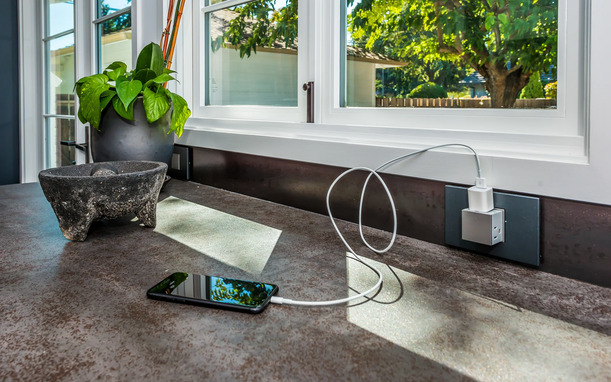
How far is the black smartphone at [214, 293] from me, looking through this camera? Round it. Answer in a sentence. Measured from the camera, the black smartphone at [214, 293] is 23 inches away.
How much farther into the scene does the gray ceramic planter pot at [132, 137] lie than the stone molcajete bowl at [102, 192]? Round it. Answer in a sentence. Subtracting the depth of the stone molcajete bowl at [102, 192] from that of the gray ceramic planter pot at [132, 137] gives 14 inches.
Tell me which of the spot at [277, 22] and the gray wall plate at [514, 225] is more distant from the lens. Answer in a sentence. Checking the spot at [277, 22] against the gray wall plate at [514, 225], the farther from the camera turns out to be the spot at [277, 22].
